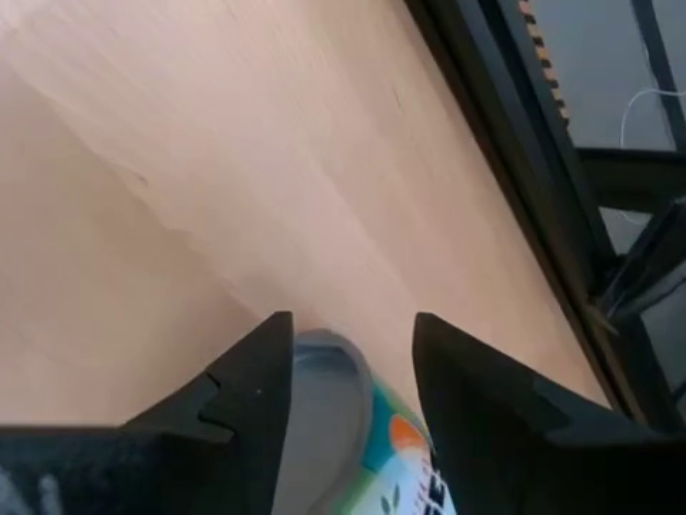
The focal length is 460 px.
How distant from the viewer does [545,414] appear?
63mm

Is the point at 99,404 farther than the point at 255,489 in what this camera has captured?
Yes

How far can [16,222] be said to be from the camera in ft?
0.359

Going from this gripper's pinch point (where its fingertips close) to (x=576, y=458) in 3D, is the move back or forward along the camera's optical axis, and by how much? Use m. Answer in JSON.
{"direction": "back", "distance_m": 0.058}

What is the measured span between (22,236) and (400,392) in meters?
0.137

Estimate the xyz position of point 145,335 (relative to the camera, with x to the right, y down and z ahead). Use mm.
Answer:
(-57, 22, 131)

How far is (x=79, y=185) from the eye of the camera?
0.114m

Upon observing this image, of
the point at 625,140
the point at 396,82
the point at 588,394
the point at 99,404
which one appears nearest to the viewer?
the point at 99,404

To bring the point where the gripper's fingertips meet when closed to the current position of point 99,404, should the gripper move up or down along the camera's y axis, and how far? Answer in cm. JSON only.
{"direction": "down", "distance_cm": 2.3}

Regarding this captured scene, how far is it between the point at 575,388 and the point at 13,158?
0.809 feet

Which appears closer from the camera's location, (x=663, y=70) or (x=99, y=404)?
(x=99, y=404)

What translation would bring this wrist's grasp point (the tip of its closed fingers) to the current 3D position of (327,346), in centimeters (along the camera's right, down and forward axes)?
(-0.7, 0.7, 2.6)

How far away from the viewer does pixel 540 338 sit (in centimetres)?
21.3

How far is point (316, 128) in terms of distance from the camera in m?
0.140

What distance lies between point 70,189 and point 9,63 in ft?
0.101

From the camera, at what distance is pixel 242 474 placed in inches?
2.26

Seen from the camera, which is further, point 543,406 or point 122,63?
point 122,63

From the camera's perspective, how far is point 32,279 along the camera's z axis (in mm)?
114

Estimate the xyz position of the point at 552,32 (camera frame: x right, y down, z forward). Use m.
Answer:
(0.567, -0.613, 1.305)

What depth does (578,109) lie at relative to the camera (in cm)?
142.5

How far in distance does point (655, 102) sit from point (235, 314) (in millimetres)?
1854

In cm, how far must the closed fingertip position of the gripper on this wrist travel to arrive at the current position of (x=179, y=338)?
5.8

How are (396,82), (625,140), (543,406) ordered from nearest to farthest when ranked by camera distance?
(543,406), (396,82), (625,140)

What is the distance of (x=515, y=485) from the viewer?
0.206 feet

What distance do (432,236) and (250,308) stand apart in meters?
0.070

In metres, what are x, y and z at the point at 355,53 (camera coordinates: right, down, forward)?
(0.003, -0.061, 0.140)

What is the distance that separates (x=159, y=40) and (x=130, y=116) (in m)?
0.020
